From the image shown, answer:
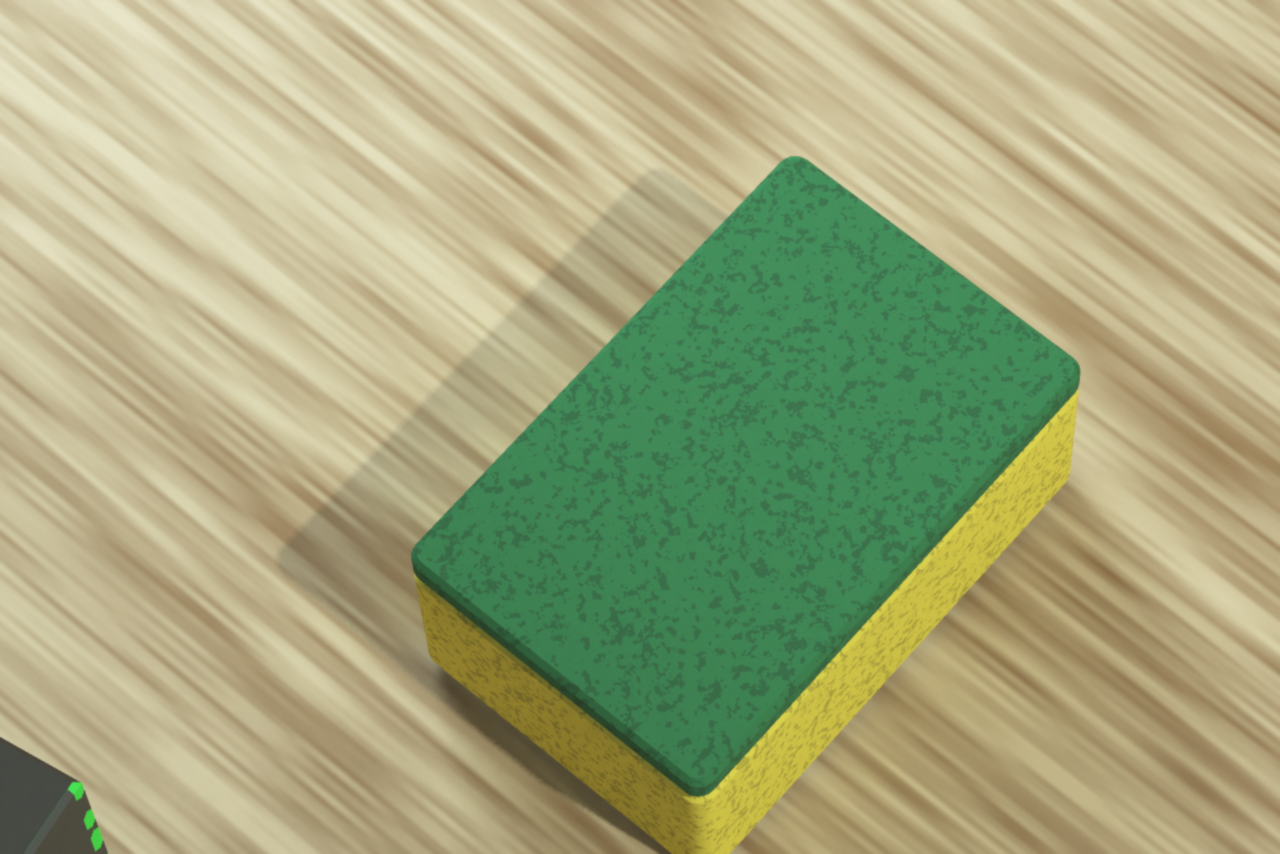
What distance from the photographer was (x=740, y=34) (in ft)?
2.823

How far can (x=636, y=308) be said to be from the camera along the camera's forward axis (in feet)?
2.753

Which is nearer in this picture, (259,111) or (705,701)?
(705,701)

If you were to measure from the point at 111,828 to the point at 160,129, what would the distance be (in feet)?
0.412

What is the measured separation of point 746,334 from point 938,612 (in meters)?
0.056

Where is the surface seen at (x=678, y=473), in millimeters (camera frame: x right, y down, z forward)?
(6, 7, 782)

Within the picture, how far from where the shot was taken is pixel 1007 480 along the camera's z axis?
2.594 ft

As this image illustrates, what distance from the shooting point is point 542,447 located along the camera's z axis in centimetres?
78.4

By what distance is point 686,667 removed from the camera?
2.519 feet

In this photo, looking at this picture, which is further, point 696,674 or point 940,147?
point 940,147

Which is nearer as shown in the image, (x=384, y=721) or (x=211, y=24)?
(x=384, y=721)

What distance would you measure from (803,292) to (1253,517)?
86 mm

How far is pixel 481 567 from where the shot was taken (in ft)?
2.546

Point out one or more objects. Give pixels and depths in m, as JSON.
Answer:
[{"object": "sponge", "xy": [747, 510], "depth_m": 0.779}]

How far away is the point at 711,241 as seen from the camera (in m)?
0.798

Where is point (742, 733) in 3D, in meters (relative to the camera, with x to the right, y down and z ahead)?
(0.015, 0.046, 0.763)

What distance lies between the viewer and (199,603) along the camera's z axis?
0.819 metres
